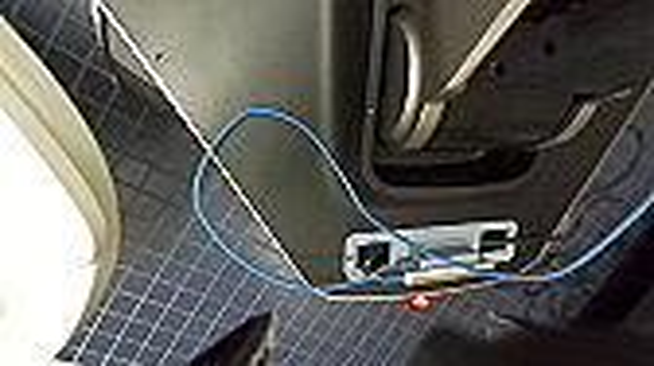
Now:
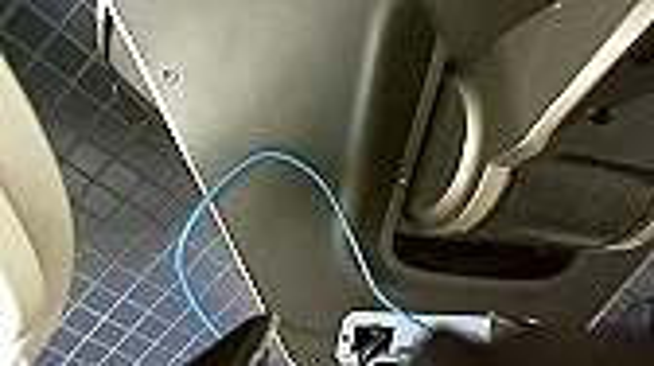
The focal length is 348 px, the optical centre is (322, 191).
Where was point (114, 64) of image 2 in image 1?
[114, 55]
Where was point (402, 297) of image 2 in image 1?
[392, 216]
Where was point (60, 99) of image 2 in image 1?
hidden
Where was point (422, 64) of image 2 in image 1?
[367, 12]
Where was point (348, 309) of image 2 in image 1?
[348, 231]
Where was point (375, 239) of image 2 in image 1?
[358, 166]
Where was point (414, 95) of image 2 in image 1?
[366, 37]
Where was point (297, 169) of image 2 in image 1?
[282, 119]
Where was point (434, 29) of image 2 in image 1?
out of view
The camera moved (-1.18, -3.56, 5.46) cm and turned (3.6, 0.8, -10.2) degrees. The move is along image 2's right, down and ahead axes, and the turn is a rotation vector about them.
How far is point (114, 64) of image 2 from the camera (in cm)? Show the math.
Match in image 1: (114, 55)
Lens distortion: small
With the camera's turn undone = (114, 55) rotated by (-3.6, -0.8, 10.2) degrees = (138, 44)
Parallax in x = 138 - 114 = 24 px
Pixels from centre = 138 - 322 = -184 px
Depth = (focal length × move right - pixels from centre × move ahead) / parallax = (348 × (-1.18) - (-184) × 5.46) / 24 = (-410.64 - (-1004.64)) / 24 = 594 / 24 = 24.8 cm
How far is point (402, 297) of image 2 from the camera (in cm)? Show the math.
Match in image 1: (392, 216)
Lens distortion: small
With the camera's turn undone = (392, 216) rotated by (-3.6, -0.8, 10.2) degrees = (380, 250)
Parallax in y = 250 - 297 = -47 px
Pixels from centre = 250 - 191 = 59 px
Depth = (focal length × move down - pixels from centre × move ahead) / parallax = (348 × (-3.56) - 59 × 5.46) / (-47) = (-1238.88 - 322.14) / (-47) = -1561.02 / (-47) = 33.2 cm
